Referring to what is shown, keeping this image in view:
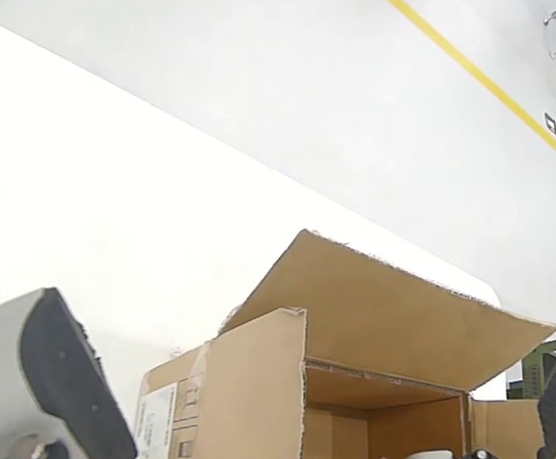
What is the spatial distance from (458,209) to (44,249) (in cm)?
186.8

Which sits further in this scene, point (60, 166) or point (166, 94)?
point (166, 94)

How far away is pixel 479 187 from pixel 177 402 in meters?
2.12

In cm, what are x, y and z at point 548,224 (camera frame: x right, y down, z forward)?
(145.1, -3.9, 251.9)

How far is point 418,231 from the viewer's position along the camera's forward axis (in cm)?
184.5

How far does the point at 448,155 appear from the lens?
2154 millimetres

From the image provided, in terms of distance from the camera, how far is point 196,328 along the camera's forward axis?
21.08 inches

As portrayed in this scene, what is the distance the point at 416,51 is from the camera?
2.29 m

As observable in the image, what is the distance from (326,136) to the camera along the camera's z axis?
5.695ft

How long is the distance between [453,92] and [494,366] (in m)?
2.16

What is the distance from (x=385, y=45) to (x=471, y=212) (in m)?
0.80

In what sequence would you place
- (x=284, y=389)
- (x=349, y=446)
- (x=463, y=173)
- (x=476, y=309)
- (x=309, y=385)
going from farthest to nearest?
(x=463, y=173)
(x=349, y=446)
(x=309, y=385)
(x=476, y=309)
(x=284, y=389)

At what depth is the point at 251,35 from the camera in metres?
1.70

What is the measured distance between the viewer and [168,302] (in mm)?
530

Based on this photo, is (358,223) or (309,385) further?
(358,223)

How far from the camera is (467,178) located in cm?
218.2

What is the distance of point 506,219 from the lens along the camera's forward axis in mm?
2266

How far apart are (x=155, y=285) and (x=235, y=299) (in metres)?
0.10

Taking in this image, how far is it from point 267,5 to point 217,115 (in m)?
0.55

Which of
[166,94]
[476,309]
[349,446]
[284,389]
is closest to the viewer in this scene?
[284,389]

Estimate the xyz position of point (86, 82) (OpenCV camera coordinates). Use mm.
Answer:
(-208, -158, 576)

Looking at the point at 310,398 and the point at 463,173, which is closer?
the point at 310,398

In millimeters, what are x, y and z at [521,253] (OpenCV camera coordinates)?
(1165, 103, 2242)
